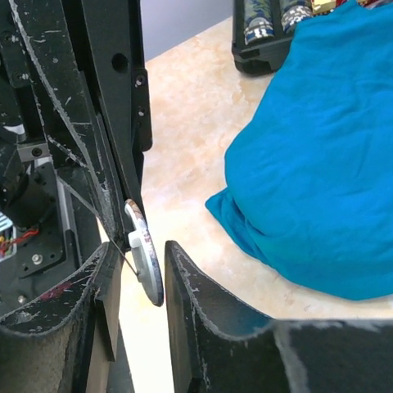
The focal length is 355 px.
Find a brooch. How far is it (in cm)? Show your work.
Location: (146, 269)
Endpoints: (128, 200), (155, 306)
Size in the image = sqrt((155 - 128)^2 + (306 - 200)^2) = 109 px
Physical size: about 4.2 cm
Distance = focal length * physical size / size in the image = 355 * 4.2 / 109 = 13.7 cm
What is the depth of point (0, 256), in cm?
49.9
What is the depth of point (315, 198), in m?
0.343
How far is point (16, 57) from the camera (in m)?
0.166
